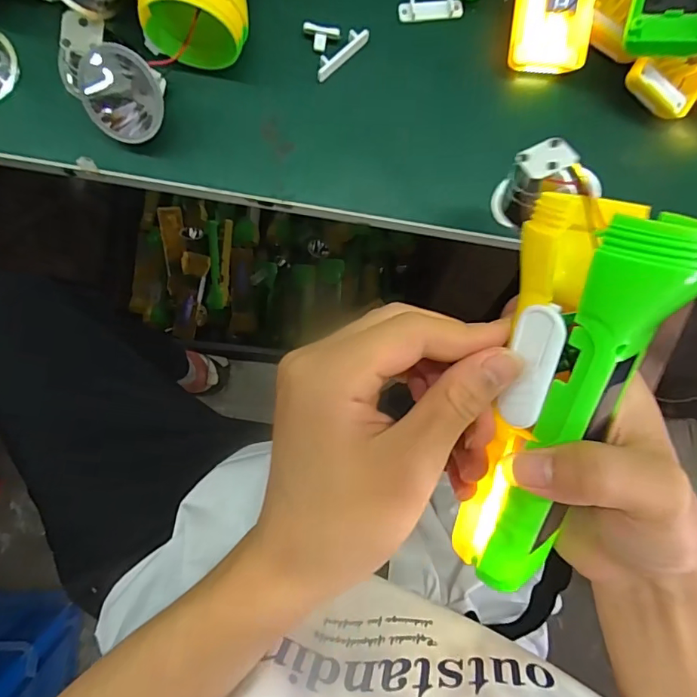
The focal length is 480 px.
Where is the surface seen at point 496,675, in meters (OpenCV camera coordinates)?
(0.075, 0.165, 0.240)

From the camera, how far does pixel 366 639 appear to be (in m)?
0.261

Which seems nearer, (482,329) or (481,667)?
(482,329)

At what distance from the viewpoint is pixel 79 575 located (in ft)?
1.362

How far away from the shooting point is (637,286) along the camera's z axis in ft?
0.480

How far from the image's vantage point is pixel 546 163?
0.643ft

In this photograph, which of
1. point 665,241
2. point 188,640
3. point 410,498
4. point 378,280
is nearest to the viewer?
point 665,241

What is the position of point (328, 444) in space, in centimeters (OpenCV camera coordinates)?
(-0.7, 3.3, 16.1)

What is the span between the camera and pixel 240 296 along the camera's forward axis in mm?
971

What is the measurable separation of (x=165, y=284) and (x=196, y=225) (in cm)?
13.2

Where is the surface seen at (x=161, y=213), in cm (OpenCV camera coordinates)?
(-36.3, -26.1, 91.9)

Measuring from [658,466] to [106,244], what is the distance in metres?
1.027

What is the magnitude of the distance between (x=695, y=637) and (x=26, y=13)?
1.492ft

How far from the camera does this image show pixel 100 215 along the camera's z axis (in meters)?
1.010

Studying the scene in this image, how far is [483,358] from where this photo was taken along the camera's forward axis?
0.171m

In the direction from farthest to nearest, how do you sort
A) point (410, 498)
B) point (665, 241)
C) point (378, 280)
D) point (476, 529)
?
point (378, 280), point (476, 529), point (410, 498), point (665, 241)

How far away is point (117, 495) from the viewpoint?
441mm

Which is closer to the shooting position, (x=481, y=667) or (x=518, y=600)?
(x=481, y=667)

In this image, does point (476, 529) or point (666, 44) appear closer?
point (476, 529)

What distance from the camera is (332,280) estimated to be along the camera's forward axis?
943mm

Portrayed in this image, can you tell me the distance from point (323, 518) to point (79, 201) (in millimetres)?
1066

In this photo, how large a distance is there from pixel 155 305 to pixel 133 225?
186 millimetres

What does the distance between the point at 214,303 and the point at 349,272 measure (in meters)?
0.282
